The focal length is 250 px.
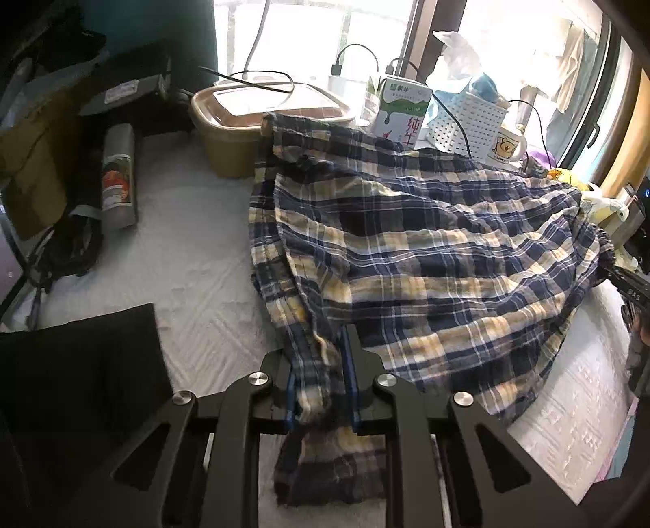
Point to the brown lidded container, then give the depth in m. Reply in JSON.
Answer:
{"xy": [244, 117], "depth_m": 0.179}

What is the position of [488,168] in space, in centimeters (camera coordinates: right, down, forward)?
(20.1, -12.2, 23.5)

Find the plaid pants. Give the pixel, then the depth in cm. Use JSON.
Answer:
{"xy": [426, 252], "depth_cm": 17.1}

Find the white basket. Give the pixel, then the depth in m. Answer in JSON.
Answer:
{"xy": [466, 122], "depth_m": 0.271}

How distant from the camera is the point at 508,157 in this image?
331 mm

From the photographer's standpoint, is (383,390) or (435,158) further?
(435,158)

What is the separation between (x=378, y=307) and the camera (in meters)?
0.14

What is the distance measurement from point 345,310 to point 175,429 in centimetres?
10.6

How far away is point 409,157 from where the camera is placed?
222mm

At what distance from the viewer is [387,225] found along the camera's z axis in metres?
0.18

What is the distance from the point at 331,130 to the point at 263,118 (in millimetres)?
62

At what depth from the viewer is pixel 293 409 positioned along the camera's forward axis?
6.9cm

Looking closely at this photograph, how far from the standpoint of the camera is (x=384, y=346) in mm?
135

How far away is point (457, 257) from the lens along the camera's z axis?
16.9 cm

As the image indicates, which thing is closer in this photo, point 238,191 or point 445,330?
point 445,330

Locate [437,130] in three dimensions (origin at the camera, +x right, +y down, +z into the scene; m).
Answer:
(0.181, -0.220, 0.320)

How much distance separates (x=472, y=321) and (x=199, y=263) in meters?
0.19

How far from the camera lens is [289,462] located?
0.09 meters

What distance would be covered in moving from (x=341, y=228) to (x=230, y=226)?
8.5 cm

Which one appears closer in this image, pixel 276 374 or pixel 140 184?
pixel 276 374
